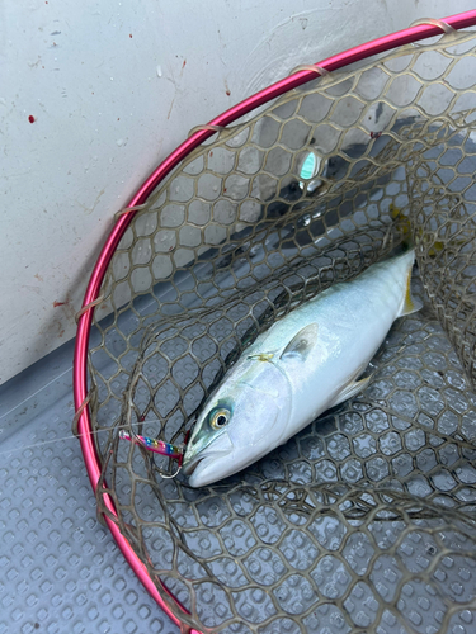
- Is the camera more than 30 inches away from the fish at pixel (x=297, y=372)?
A: Yes
B: No
- B
- Distance of the fishing lure at pixel (x=156, y=445) from camera < 11 inches?
A: Yes
B: No
- B
- So how far away from us is the surface at (x=8, y=329) in this picture?
A: 47.4 inches
B: 22.4 inches
- B
- Tell me the distance from the camera to the surface at (x=404, y=4).
A: 18.6 inches
B: 30.5 inches
- B
- How far off is the surface at (x=378, y=372) from whoever took this picture?
A: 11.2 inches
B: 24.5 inches
- B
- What is the distance between the fish at pixel (x=297, y=372) and the fishing lure at pixel (x=156, y=445), measured point to point?
A: 6.1 inches
B: 2.9 inches
C: 1.4 inches
- A
